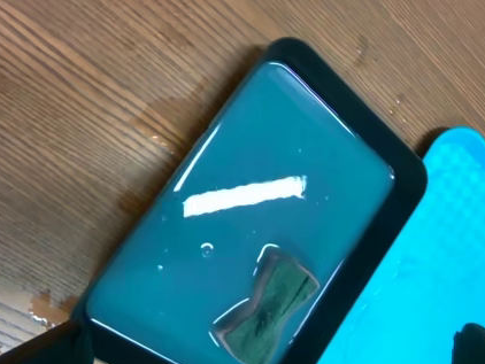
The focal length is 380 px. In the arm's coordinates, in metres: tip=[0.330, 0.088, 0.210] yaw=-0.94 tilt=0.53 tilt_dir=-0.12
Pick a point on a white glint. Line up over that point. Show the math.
White glint: at (245, 196)
Going straight down, the gripper lands at: (172, 229)
Error right in the image ≈ 0.059 m
Error up in the image ≈ 0.025 m
Image right, in the arm's axes = (cos(yaw), sin(yaw)) = (cos(-0.94), sin(-0.94)) = (0.590, -0.808)
Image up, in the arm's axes = (-sin(yaw), cos(yaw)) = (0.808, 0.590)
Move = error right × image right + error up × image up = 0.059 × (0.590, -0.808) + 0.025 × (0.808, 0.590) = (0.055, -0.033) m
New position = tip + move = (0.330, 0.088) + (0.055, -0.033) = (0.385, 0.055) m
Distance to move = √(0.055² + (-0.033)²) = 0.064 m
Lined up already (within 0.02 m)? 0.064 ≥ 0.02, so no
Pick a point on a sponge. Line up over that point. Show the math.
Sponge: at (270, 307)
Going straight down, the gripper lands at: (172, 229)
Error right in the image ≈ 0.075 m
Error up in the image ≈ -0.065 m
Image right, in the arm's axes = (cos(yaw), sin(yaw)) = (cos(-0.94), sin(-0.94)) = (0.590, -0.808)
Image up, in the arm's axes = (-sin(yaw), cos(yaw)) = (0.808, 0.590)
Move = error right × image right + error up × image up = 0.075 × (0.590, -0.808) + (-0.065) × (0.808, 0.590) = (-0.008, -0.099) m
New position = tip + move = (0.330, 0.088) + (-0.008, -0.099) = (0.322, -0.011) m
Distance to move = √((-0.008)² + (-0.099)²) = 0.099 m
Lined up already (within 0.02 m)? 0.099 ≥ 0.02, so no
